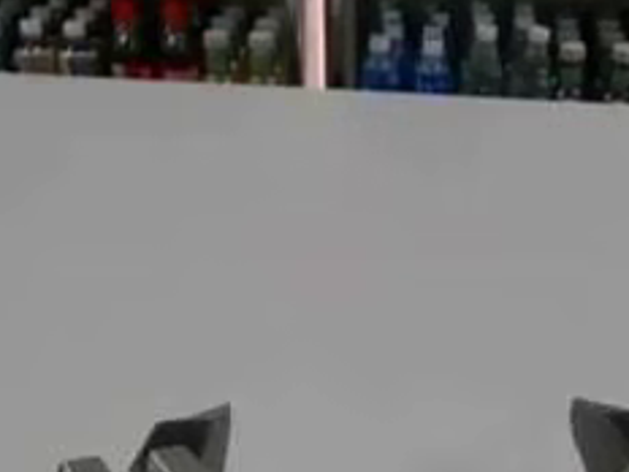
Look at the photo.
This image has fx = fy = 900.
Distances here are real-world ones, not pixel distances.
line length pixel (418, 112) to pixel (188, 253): 206 millimeters
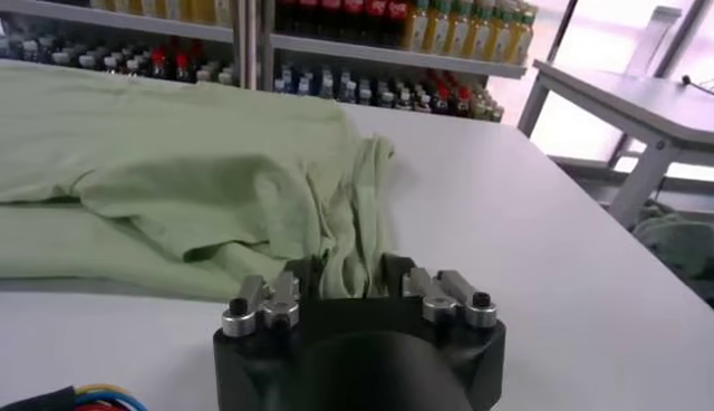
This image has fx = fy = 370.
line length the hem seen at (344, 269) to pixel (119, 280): 133 millimeters
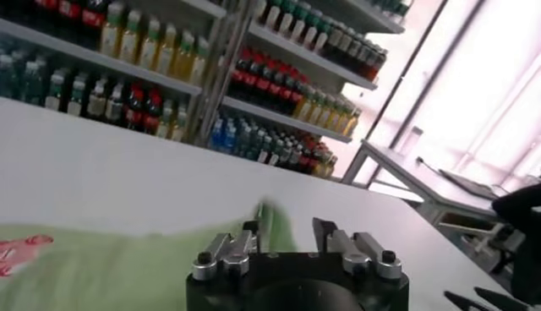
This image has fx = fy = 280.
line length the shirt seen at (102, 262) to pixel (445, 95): 3155 millimeters
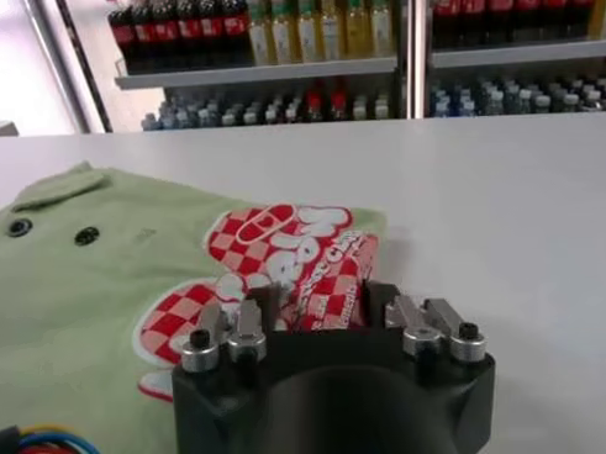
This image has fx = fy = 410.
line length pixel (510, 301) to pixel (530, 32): 1183 millimeters
